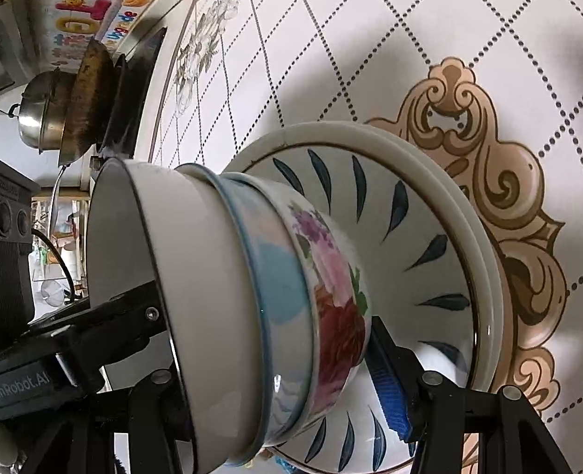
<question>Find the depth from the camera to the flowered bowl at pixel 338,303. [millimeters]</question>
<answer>85 mm</answer>
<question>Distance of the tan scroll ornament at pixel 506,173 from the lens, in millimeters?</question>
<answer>106 mm</answer>
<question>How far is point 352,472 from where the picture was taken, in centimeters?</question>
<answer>11.1 cm</answer>
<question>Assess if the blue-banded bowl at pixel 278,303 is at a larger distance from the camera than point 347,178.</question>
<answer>no</answer>
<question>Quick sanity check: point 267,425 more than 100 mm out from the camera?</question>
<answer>no</answer>
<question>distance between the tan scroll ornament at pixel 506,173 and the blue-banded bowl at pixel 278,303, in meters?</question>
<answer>0.119 m</answer>
